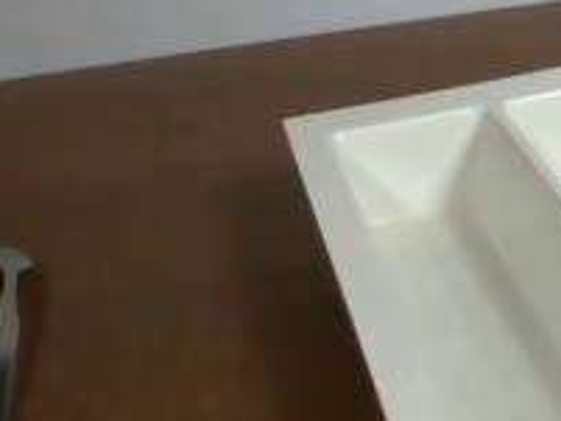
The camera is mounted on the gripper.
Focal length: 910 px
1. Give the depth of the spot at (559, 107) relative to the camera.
40.3 centimeters
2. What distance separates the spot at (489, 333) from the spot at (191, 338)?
12.0 centimeters
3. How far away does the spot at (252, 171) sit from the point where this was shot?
47.4 centimeters
